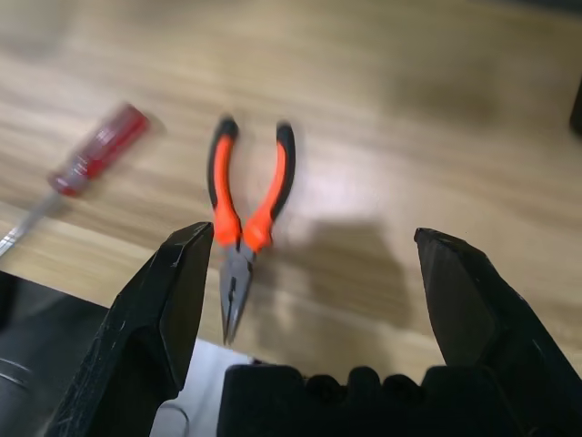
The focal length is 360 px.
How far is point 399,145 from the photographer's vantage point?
10.30 inches

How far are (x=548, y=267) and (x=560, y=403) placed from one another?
22.3cm

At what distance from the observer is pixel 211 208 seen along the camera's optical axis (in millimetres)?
282

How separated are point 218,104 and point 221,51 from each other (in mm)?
43

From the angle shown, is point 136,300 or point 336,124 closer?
point 136,300

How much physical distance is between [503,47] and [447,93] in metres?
0.05

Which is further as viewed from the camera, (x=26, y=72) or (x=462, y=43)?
(x=26, y=72)

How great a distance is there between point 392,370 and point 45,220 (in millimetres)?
301

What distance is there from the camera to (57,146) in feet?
0.99

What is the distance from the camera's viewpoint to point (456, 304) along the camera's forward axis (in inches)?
3.91

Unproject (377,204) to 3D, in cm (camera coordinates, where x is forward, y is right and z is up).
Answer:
(26.3, 6.7, 1.2)

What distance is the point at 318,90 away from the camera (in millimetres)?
272

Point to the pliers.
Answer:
(259, 230)

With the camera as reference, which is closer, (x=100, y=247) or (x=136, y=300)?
(x=136, y=300)

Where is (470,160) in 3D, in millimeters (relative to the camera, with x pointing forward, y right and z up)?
(254, 131, 42)

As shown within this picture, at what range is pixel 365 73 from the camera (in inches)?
10.51

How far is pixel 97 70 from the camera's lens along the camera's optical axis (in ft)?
0.99

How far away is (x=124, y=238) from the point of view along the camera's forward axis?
29.0cm
